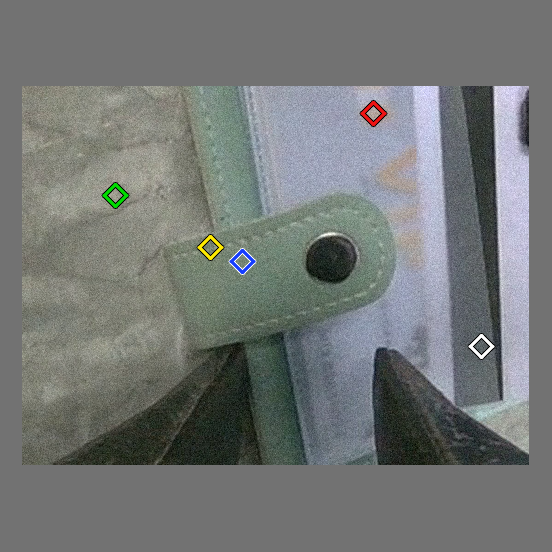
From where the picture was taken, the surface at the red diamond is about 156 mm away.
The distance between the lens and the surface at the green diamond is 141 mm.
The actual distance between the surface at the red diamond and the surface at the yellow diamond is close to 46 mm.
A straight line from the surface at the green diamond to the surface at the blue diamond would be 28 mm long.
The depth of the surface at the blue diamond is 149 mm.
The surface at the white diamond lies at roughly 170 mm from the camera.
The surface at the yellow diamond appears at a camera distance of 147 mm.
